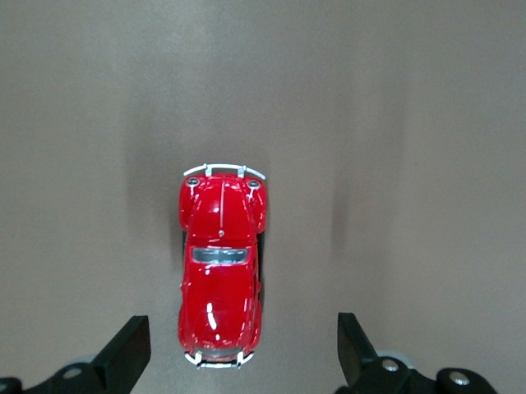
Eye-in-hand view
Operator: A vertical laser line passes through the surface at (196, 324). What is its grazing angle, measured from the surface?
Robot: 73°
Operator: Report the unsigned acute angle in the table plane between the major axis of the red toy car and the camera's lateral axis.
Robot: 88°
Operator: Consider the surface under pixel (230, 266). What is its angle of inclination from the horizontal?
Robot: 11°
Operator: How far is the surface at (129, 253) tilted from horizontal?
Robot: 0°
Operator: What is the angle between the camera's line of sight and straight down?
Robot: 9°
